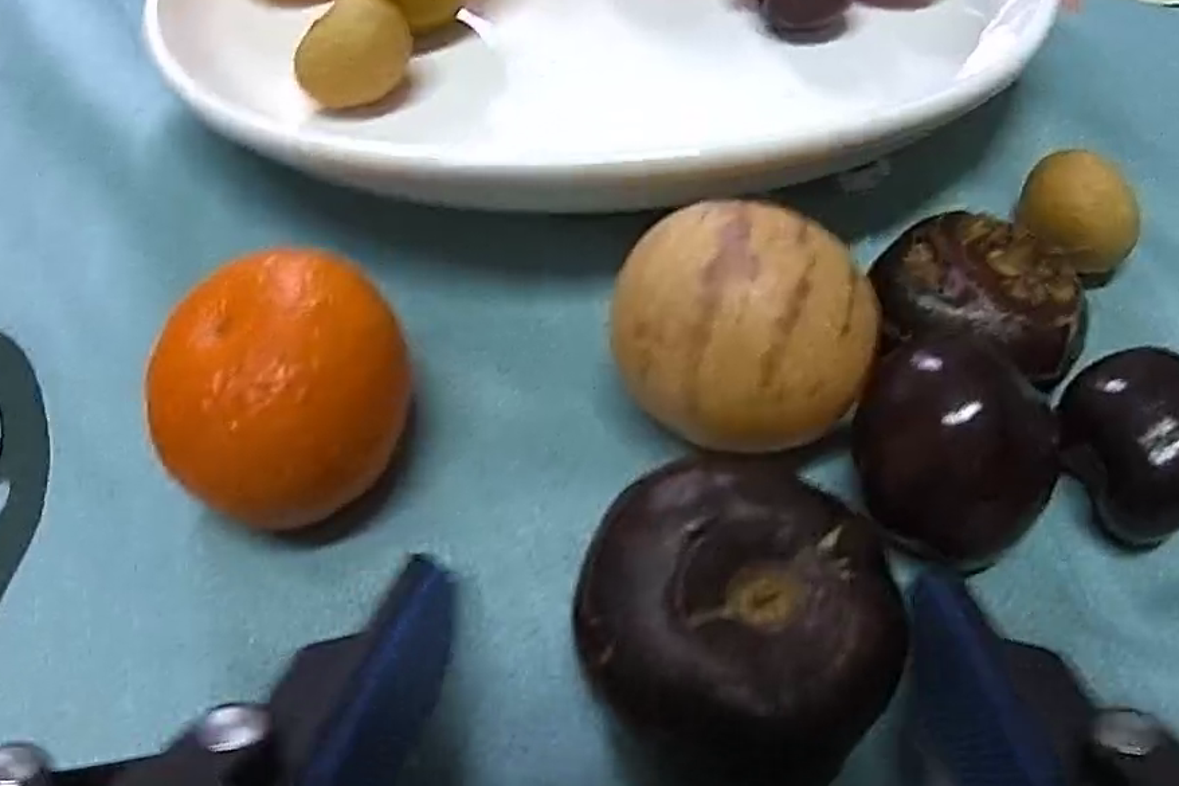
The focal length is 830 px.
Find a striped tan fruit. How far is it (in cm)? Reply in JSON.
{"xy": [743, 327], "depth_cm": 11.6}
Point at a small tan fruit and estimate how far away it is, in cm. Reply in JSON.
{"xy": [1078, 212], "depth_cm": 15.4}
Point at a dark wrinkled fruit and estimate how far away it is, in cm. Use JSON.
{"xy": [740, 636], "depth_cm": 9.9}
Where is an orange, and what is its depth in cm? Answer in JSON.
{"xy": [277, 387], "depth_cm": 10.7}
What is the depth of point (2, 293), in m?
0.15
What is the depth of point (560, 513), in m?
0.13
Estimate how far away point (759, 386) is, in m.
0.12
